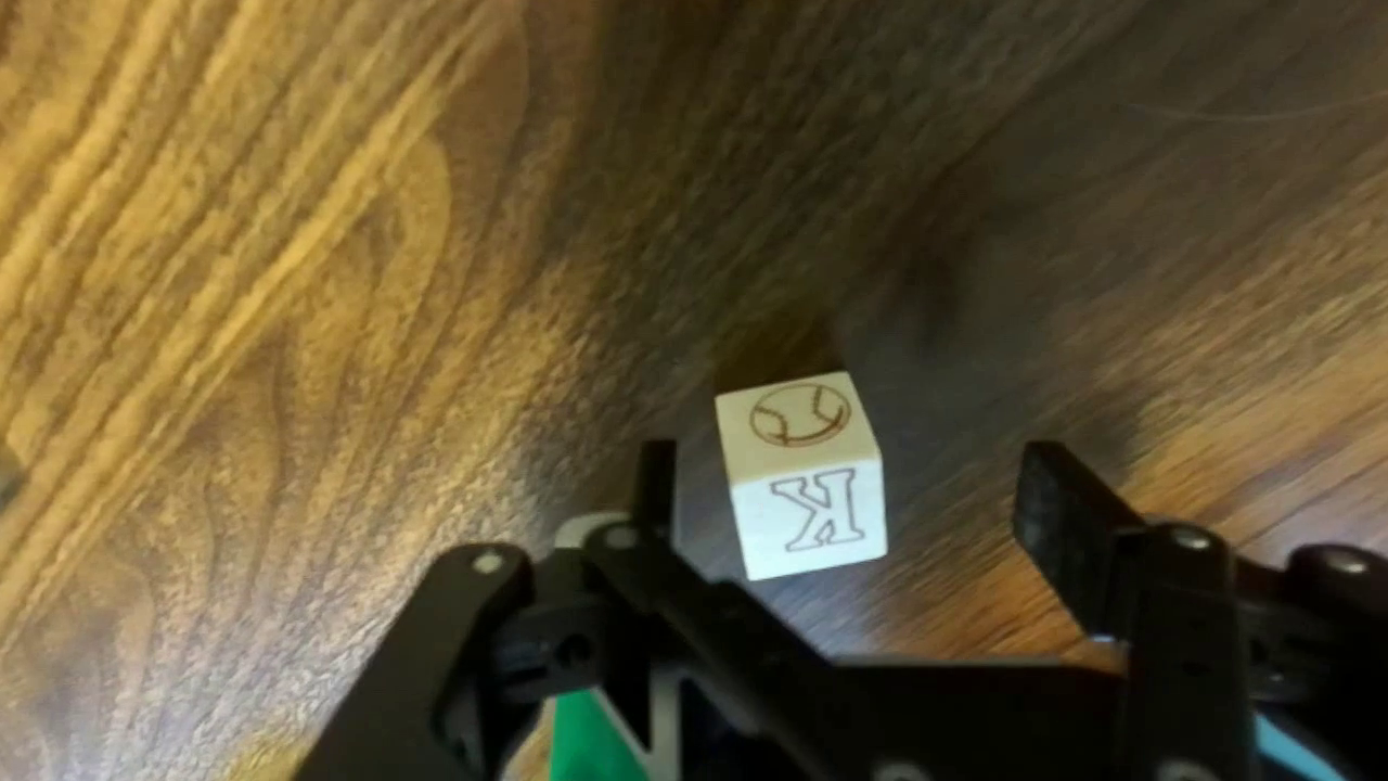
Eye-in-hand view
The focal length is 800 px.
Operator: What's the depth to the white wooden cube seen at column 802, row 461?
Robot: around 15.4 centimeters
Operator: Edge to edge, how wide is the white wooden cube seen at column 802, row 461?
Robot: around 3.0 centimeters
